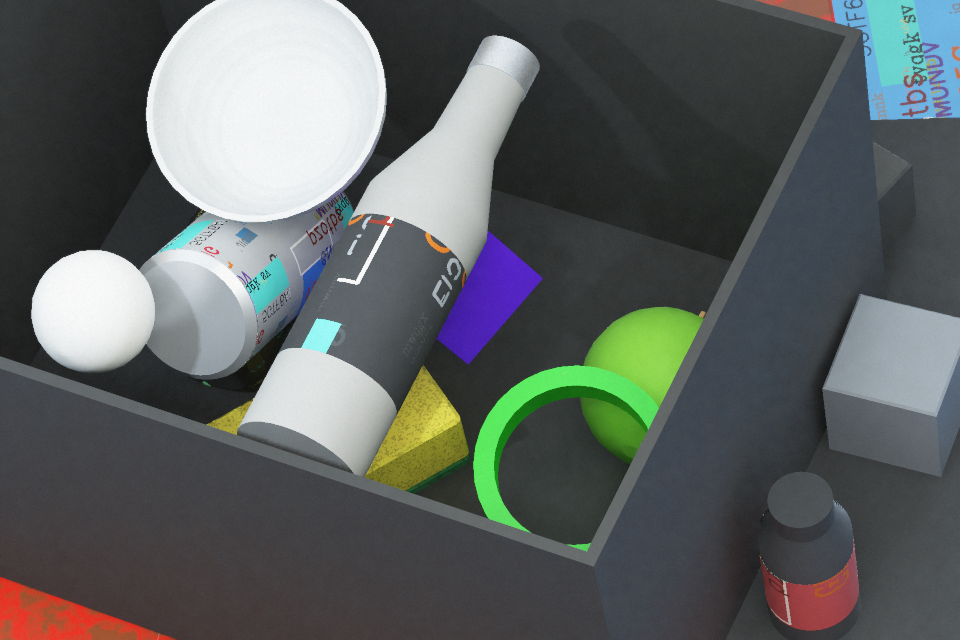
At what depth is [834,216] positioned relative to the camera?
1.863m

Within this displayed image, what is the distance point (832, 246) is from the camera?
6.150 feet

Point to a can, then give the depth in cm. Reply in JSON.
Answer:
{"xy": [235, 286], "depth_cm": 184.5}

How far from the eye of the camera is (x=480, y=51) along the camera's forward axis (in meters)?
1.866

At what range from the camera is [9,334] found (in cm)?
201.0

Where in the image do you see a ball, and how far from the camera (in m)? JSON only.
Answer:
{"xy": [93, 311], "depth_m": 1.817}

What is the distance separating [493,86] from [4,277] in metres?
0.291

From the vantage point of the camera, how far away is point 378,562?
1.768 m

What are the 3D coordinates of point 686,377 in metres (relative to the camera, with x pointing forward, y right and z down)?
(1.724, 0.089, 0.025)

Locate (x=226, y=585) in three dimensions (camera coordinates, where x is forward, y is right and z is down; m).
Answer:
(1.863, -0.118, 0.123)

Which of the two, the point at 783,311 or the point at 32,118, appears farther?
the point at 32,118

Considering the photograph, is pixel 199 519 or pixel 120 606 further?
pixel 120 606

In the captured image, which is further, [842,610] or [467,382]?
[467,382]

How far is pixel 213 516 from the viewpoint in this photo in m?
1.805

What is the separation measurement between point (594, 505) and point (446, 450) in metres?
0.077

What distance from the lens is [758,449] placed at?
185.8cm

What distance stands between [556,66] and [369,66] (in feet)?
0.345

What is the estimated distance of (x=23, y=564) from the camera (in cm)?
195.0

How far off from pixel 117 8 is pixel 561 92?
0.768ft
